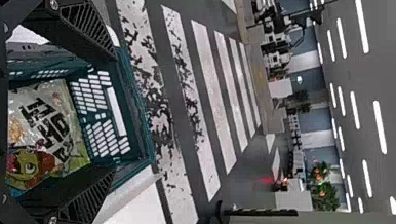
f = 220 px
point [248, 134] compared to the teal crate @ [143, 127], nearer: teal crate @ [143, 127]
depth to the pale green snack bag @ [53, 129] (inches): 14
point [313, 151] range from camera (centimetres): 1329
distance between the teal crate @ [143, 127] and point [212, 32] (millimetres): 3725
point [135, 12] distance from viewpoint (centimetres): 192
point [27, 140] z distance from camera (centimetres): 32
